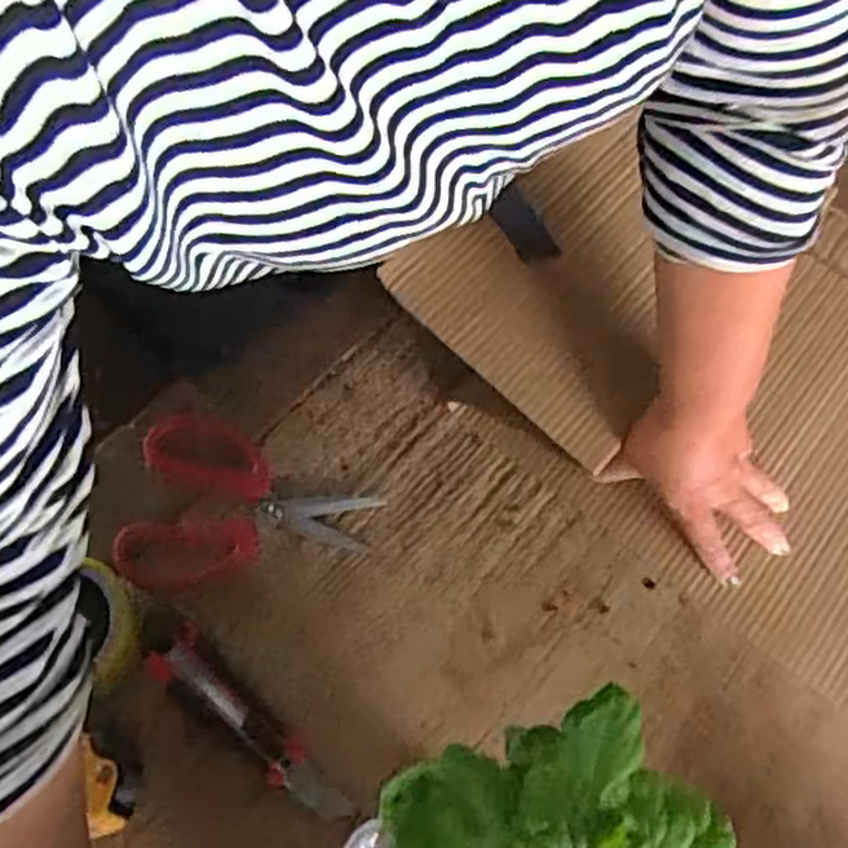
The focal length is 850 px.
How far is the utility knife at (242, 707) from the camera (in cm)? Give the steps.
Edge pixels: (144, 619), (345, 820)
Real span parallel to the image plane ≈ 18.8 cm
Span in pixels = √((345 − 144)² + (820 − 619)²) = 284 px
Depth = focal length × real span ÷ span in pixels = 850 × 18.8 ÷ 284 = 56.3 cm
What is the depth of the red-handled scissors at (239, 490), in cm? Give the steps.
Edge pixels: (112, 546), (364, 546)
Real span parallel to the image plane ≈ 18.6 cm
Span in pixels = 364 − 112 = 252 px
Depth = focal length × real span ÷ span in pixels = 850 × 18.6 ÷ 252 = 62.7 cm
